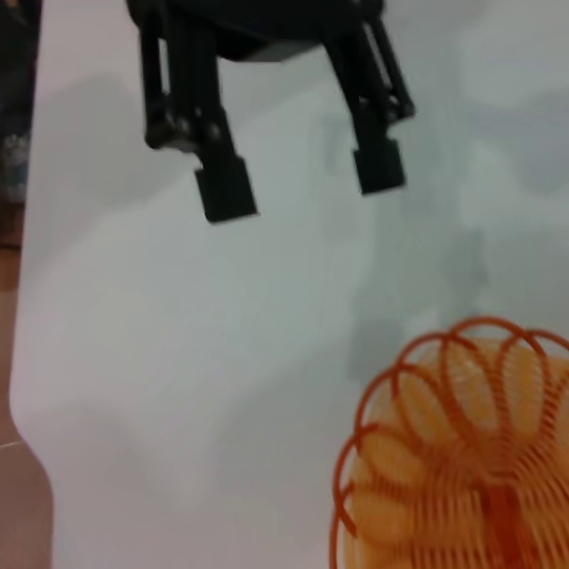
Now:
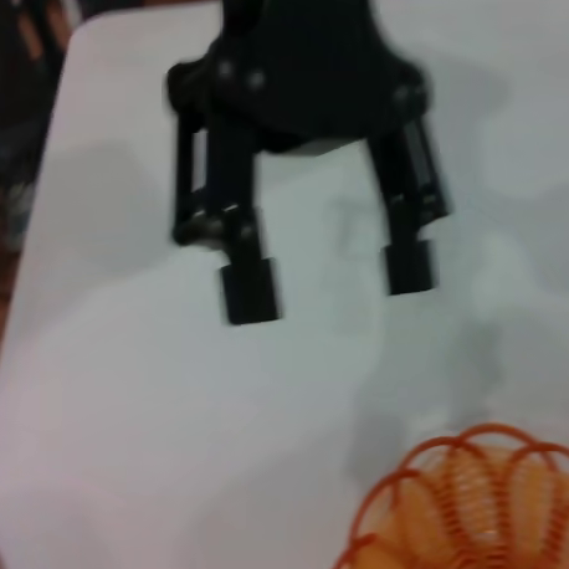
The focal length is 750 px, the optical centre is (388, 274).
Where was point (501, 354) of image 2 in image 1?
[491, 256]
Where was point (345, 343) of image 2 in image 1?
[341, 257]
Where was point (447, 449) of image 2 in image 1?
[440, 343]
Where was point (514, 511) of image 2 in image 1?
[508, 395]
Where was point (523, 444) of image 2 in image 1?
[511, 333]
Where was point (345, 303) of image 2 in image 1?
[338, 219]
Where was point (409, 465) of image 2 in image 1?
[405, 360]
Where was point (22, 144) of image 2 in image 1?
[10, 95]
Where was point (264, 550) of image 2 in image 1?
[278, 451]
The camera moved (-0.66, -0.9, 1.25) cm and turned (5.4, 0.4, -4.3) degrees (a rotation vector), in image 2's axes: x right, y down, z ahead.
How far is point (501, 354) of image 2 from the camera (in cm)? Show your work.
Match in image 1: (491, 256)
Lens distortion: small
Without the rotation = (491, 256) rotated by (-5.4, -0.4, 4.3) degrees = (484, 334)
Parallax in y = 334 - 354 = -20 px
Pixels from centre = 334 - 274 = 60 px
Depth = (focal length * move down - pixels from centre * move ahead) / parallax = (750 * (-0.9) - 60 * 1.25) / (-20) = (-675 - 75) / (-20) = -750 / (-20) = 37.5 cm
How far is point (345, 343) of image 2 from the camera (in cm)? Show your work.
Match in image 1: (341, 257)
Lens distortion: small
Without the rotation = (341, 257) rotated by (-5.4, -0.4, 4.3) degrees = (334, 324)
Parallax in y = 324 - 343 = -19 px
Pixels from centre = 324 - 274 = 50 px
Depth = (focal length * move down - pixels from centre * move ahead) / parallax = (750 * (-0.9) - 50 * 1.25) / (-19) = (-675 - 62.5) / (-19) = -737.5 / (-19) = 38.8 cm
